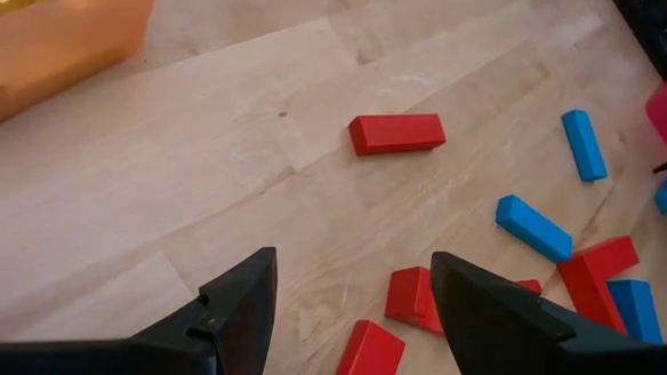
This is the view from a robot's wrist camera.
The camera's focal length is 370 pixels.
Suppose a pointer is wrongly resting on the blue block @ (519, 218) instead of the blue brick @ (631, 292). To fix it, should it slide right or left in the picture?
right
With x increasing rightward, is the step dx from the image centre to the blue block @ (519, 218) positive?
yes
